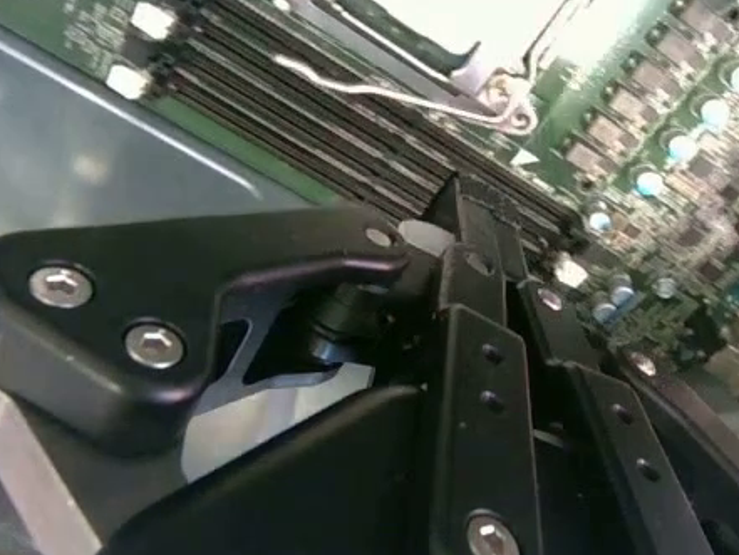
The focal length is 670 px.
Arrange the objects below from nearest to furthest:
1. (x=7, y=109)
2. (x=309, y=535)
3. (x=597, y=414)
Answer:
(x=309, y=535) < (x=597, y=414) < (x=7, y=109)

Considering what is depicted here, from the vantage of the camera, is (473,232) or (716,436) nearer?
(716,436)

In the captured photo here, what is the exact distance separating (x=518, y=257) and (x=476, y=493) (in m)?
0.079

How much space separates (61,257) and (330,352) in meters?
0.047

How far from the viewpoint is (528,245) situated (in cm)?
22.8

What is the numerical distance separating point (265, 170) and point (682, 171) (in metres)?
0.140

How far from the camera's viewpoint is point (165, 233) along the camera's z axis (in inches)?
3.58

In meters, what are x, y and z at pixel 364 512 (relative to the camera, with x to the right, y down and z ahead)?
(0.000, 0.025, 0.071)

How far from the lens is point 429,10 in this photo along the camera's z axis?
0.608ft

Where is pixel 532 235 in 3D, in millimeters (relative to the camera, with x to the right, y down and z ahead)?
(57, -15, 227)

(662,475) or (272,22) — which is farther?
(272,22)

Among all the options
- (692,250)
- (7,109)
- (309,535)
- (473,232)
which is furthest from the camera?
(692,250)

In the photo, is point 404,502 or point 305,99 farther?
point 305,99

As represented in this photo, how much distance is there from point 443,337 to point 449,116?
0.427 feet

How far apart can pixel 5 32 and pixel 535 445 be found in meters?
0.205

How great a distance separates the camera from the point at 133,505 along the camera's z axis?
0.230 ft

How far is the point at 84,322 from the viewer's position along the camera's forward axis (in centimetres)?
7.3

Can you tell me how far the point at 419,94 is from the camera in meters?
0.207

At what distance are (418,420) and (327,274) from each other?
2.9 cm

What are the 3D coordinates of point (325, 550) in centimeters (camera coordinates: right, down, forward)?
(-0.4, 2.6, 6.5)

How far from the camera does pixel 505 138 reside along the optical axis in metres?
0.212

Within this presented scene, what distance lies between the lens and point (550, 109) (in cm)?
20.5

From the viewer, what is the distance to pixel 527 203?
0.220m
